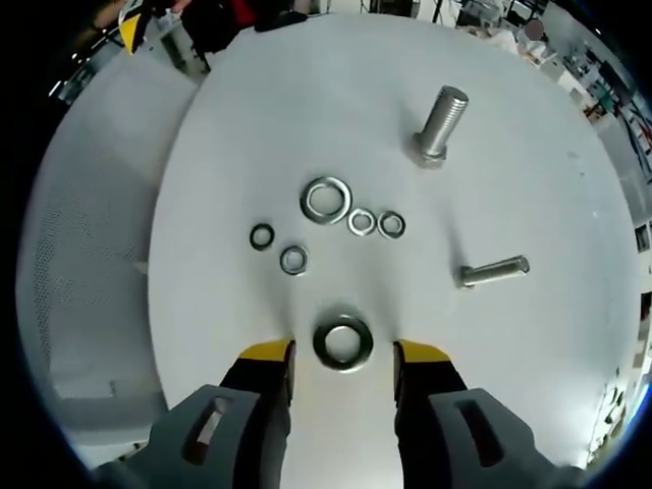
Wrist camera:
- If a detector's box for the large bolt at (x=451, y=102) landed squarely on the washer at (x=324, y=182), is the box displaced to the left or right of where it belongs?
= left
- Which horizontal direction in the camera image points from the washer at (x=324, y=182) toward the large bolt at (x=451, y=102): left or right?
= right
- Dragging both straight at the camera, does the washer at (x=324, y=182) reach it after the large bolt at (x=451, y=102)?
= yes
- Does the large bolt at (x=451, y=102) fall short of being as far from the camera as the washer at (x=324, y=182)?
= yes
